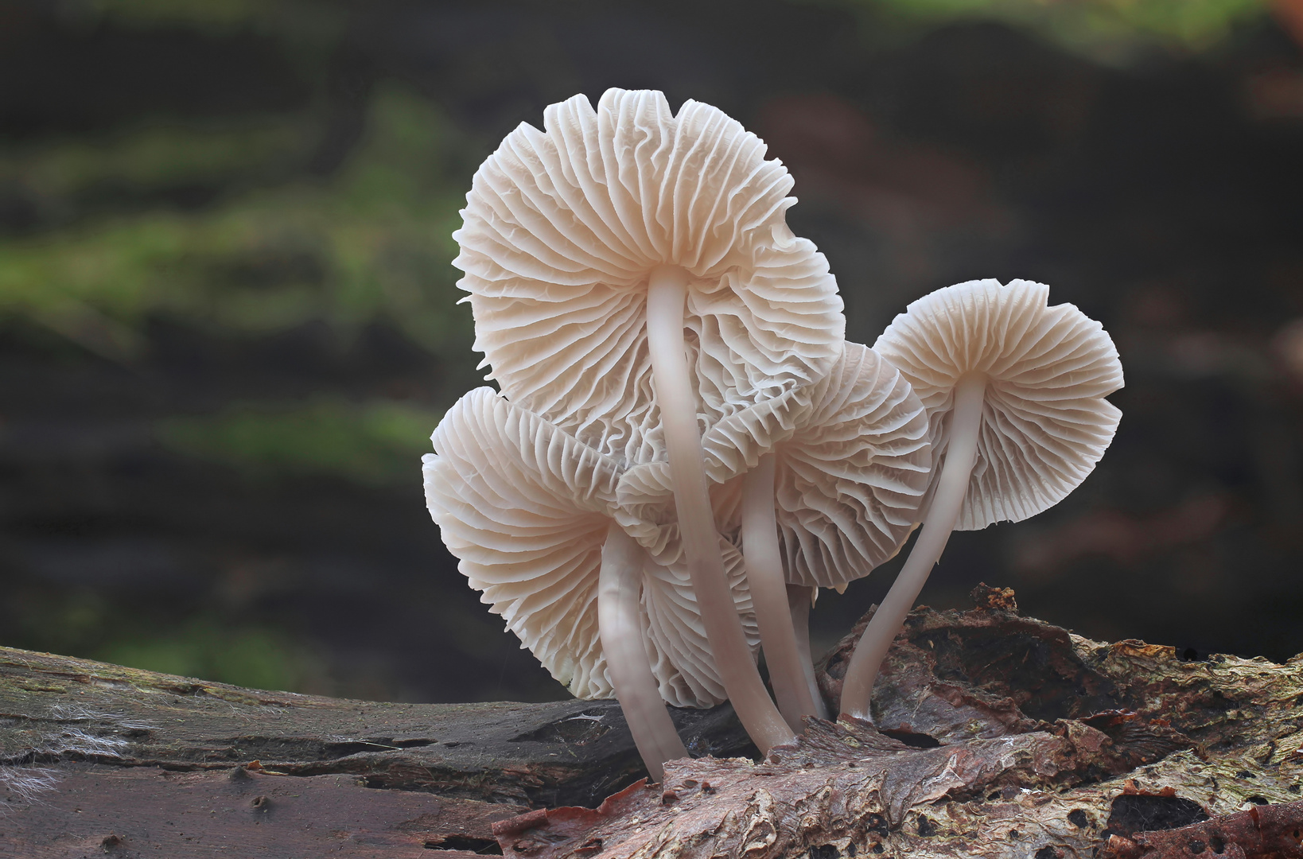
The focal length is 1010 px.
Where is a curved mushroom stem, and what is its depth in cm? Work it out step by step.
Pixel: (698, 508)
Edge pixels: (651, 270), (761, 751)
Size in the image = √((761 − 651)² + (751 − 270)²) = 493 px
True size ≈ 4.3 cm
Depth = focal length × true size ÷ size in the image = 1010 × 4.3 ÷ 493 = 8.8 cm
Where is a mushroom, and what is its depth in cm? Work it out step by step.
Pixel: (651, 304)
Edge pixels: (579, 95), (787, 736)
Size in the image = √((787 − 579)² + (736 − 95)²) = 674 px
True size ≈ 5.9 cm
Depth = focal length × true size ÷ size in the image = 1010 × 5.9 ÷ 674 = 8.8 cm
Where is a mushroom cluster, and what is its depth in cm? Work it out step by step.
Pixel: (721, 418)
Edge pixels: (476, 330), (1023, 518)
Size in the image = √((1023 − 476)² + (518 − 330)²) = 578 px
True size ≈ 5.3 cm
Depth = focal length × true size ÷ size in the image = 1010 × 5.3 ÷ 578 = 9.3 cm
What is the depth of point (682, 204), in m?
0.085
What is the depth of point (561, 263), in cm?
9.0
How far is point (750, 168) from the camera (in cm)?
8.3
